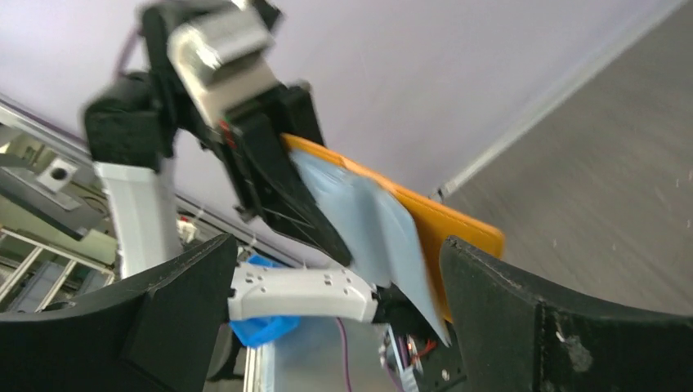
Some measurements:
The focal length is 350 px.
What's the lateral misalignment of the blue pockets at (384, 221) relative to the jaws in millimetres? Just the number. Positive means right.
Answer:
+26
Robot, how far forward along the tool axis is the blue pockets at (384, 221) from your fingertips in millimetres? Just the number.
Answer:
34
